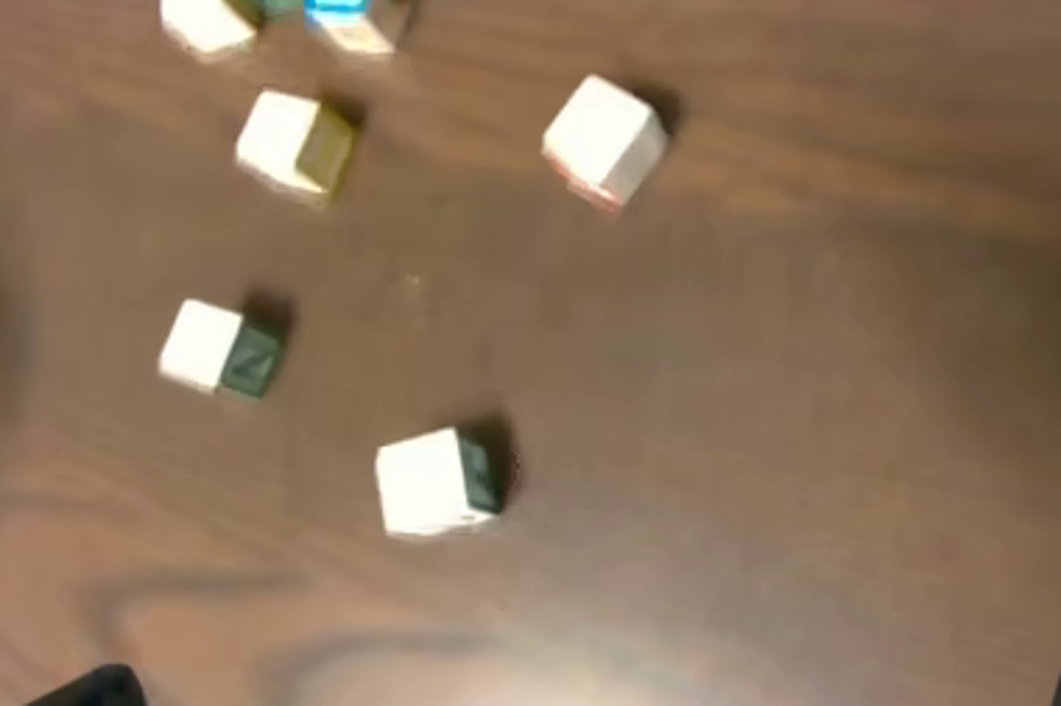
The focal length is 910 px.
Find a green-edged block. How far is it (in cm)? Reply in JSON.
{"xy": [258, 353], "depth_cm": 37.2}
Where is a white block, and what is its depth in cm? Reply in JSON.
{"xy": [208, 327], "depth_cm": 36.0}
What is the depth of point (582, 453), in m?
0.333
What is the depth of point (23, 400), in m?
0.421
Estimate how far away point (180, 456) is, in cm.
38.8
